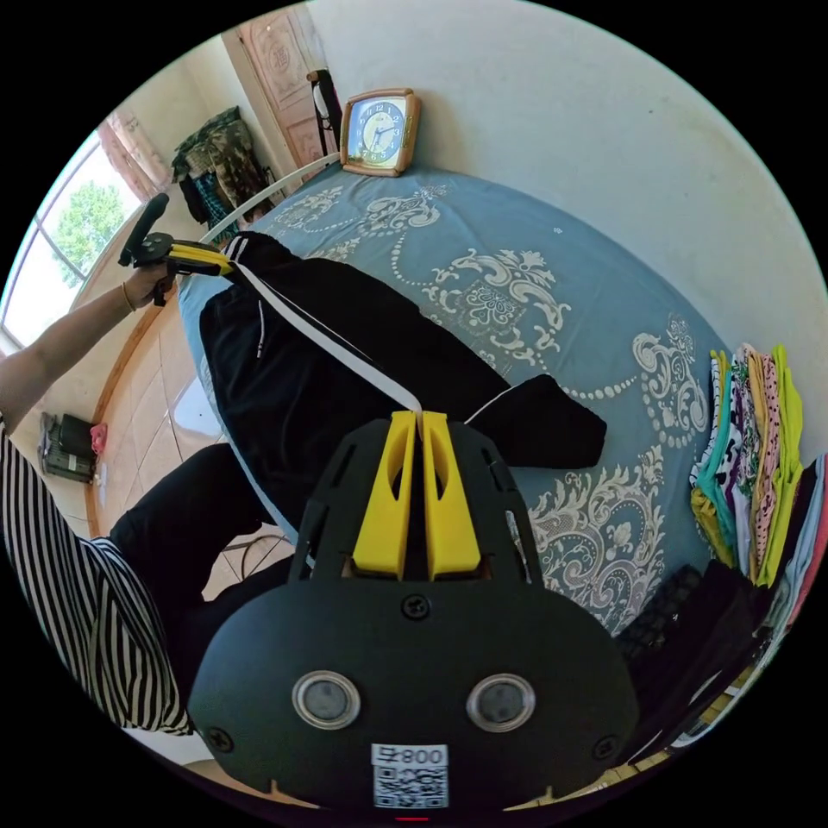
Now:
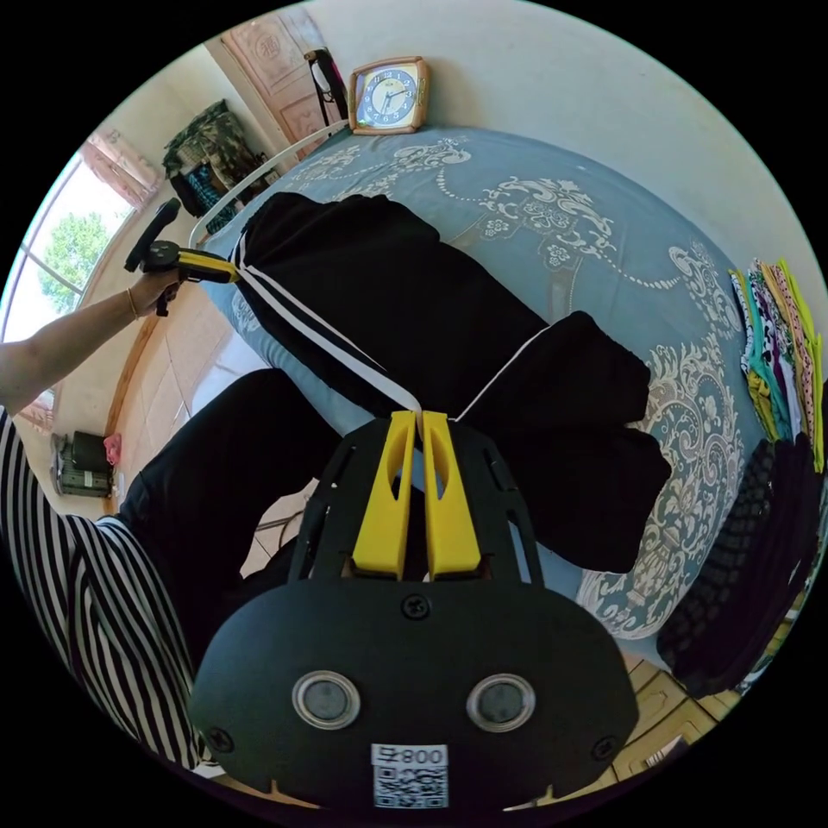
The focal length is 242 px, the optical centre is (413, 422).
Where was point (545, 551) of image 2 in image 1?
hidden
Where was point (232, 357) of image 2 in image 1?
hidden
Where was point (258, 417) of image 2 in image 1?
[211, 490]
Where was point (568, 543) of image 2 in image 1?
hidden
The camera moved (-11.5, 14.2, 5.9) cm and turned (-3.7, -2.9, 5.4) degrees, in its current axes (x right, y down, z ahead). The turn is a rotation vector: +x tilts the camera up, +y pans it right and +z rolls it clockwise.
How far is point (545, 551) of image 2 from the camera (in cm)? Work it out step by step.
Same point in image 1: hidden, so can't triangulate
Depth by eye ≈ 21.4 cm
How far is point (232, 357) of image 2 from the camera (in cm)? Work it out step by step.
Same point in image 1: hidden, so can't triangulate
Depth by eye ≈ 121.0 cm
